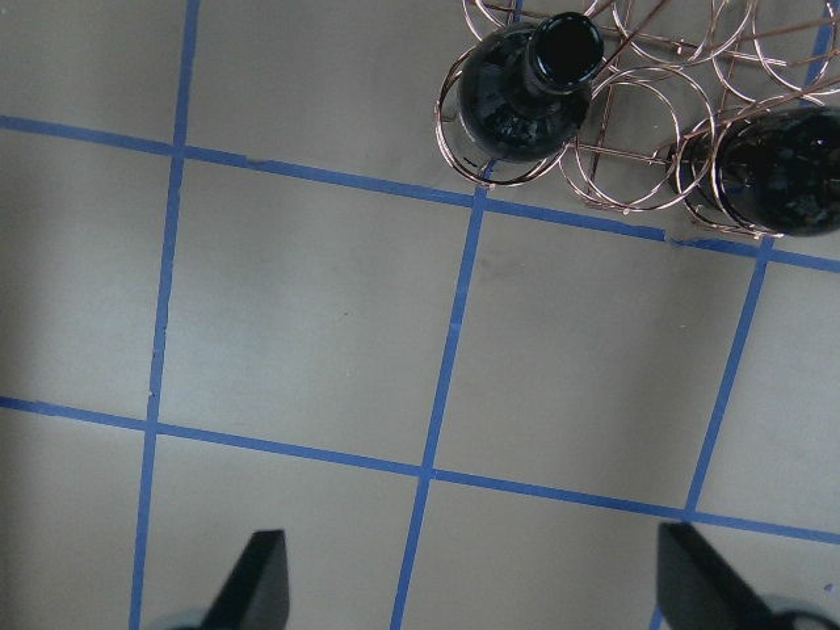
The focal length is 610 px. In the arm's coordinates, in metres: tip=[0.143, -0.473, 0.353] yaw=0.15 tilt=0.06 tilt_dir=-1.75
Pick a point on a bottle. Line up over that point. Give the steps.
Bottle: at (508, 78)
Where the gripper would land: (446, 322)
Error right in the image: about 0.028 m
Error up in the image: about 0.153 m
Image right, in the arm's axes = (cos(yaw), sin(yaw)) = (cos(0.15), sin(0.15)) = (0.989, 0.149)
Image up, in the arm's axes = (-sin(yaw), cos(yaw)) = (-0.149, 0.989)
Move = error right * image right + error up * image up = 0.028 * (0.989, 0.149) + 0.153 * (-0.149, 0.989) = (0.005, 0.155) m
New position = tip + move = (0.143, -0.473) + (0.005, 0.155) = (0.148, -0.318) m
Length of the move = sqrt(0.005^2 + 0.155^2) = 0.155 m
Lined up before moving (within 0.02 m)? 0.155 >= 0.02, so no
